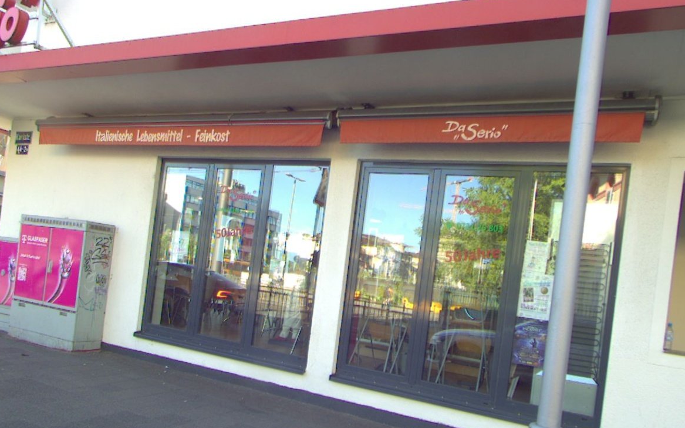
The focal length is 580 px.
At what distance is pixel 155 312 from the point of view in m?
7.88

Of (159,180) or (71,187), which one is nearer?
(159,180)

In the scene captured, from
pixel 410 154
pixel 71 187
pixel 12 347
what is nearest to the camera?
pixel 410 154

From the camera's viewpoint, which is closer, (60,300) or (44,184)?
(60,300)

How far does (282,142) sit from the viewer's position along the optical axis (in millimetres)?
6574

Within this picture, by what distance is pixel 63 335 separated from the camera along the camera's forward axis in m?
7.49

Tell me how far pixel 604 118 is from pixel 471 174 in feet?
12.9

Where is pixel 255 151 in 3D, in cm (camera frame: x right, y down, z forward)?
(-108, -72, 718)

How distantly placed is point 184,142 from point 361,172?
2272 mm

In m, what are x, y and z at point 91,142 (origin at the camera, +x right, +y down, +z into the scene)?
(-3.49, -0.95, 7.95)

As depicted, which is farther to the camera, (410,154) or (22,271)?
(22,271)

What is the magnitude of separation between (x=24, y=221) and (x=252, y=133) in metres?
3.89

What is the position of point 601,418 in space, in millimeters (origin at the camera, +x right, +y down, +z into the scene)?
(2317, 1769, 5203)

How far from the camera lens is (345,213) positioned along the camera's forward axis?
6537 mm

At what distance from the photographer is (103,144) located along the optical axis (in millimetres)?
7824

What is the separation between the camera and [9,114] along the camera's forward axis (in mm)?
9044

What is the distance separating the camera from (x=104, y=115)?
27.3 feet

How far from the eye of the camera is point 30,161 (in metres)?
9.07

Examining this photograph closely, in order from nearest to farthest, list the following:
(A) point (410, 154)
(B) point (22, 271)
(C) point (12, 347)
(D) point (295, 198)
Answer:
(A) point (410, 154)
(C) point (12, 347)
(B) point (22, 271)
(D) point (295, 198)

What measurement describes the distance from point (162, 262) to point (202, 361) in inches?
64.5

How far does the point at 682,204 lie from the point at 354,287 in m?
3.14

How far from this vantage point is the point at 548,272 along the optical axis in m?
5.70

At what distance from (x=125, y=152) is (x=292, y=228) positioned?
8.82m
